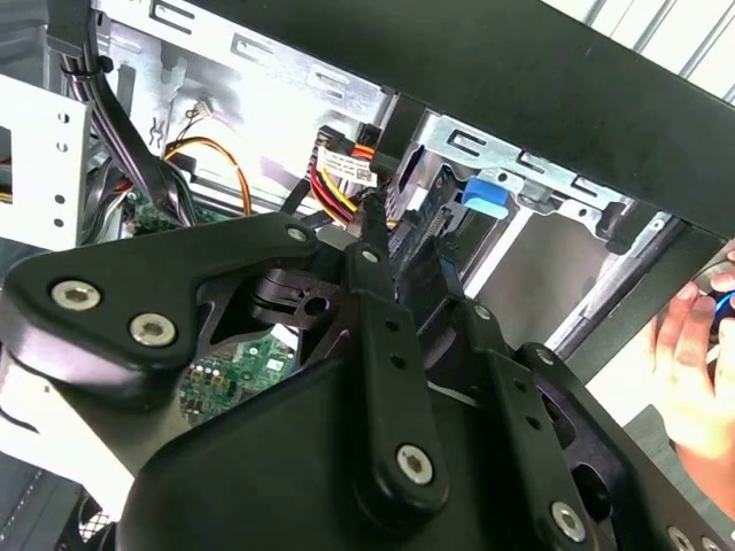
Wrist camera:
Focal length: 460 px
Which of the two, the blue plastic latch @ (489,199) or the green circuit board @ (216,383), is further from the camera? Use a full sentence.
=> Depth comparison of the blue plastic latch @ (489,199) and the green circuit board @ (216,383): the farther is the green circuit board.
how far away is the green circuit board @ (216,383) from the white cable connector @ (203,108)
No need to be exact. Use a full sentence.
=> In the real scene, the white cable connector @ (203,108) and the green circuit board @ (216,383) are separated by 0.25m, point to point.
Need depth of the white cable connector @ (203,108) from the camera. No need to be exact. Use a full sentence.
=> The white cable connector @ (203,108) is at a depth of 0.29m.
